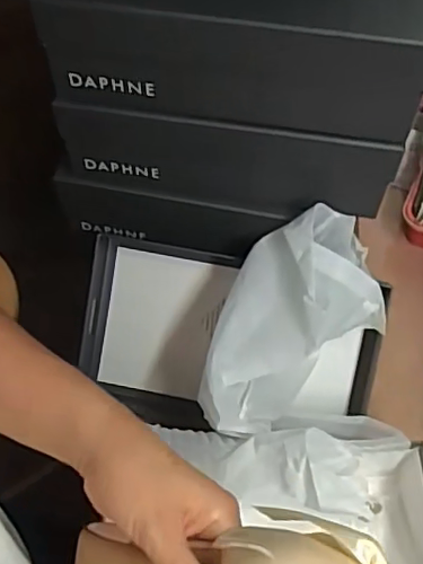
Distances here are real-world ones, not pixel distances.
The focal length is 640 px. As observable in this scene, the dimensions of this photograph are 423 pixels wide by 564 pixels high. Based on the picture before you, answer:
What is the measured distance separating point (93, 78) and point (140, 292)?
0.840 ft

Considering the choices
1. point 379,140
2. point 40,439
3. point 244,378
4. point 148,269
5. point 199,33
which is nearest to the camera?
point 40,439

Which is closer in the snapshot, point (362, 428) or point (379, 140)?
point (379, 140)

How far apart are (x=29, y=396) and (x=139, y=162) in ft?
0.93

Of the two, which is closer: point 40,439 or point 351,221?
point 40,439

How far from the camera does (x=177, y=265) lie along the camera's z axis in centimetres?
69.3

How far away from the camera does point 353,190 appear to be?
0.56 m

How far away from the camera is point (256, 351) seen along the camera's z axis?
57.5 cm

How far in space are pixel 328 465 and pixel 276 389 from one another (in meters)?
0.09

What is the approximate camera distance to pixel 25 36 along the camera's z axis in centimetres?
145.5

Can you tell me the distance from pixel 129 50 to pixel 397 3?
0.21 metres

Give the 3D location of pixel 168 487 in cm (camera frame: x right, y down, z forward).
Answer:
(-2.4, 11.2, 34.4)

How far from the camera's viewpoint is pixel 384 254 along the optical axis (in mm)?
861

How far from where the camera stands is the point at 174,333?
707 millimetres

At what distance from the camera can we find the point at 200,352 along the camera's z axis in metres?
0.70

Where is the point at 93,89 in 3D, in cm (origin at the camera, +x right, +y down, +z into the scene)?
(-9.9, -16.0, 52.9)

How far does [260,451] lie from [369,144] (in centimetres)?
27.6

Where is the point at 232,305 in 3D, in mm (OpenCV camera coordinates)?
(19, 21, 585)

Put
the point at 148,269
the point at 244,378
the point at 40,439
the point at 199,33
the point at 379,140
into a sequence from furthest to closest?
the point at 148,269, the point at 244,378, the point at 379,140, the point at 199,33, the point at 40,439

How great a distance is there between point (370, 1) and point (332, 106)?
3.52 inches

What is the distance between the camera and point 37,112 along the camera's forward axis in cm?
154.6

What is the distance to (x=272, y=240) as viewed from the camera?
0.60 m

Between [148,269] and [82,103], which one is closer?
[82,103]
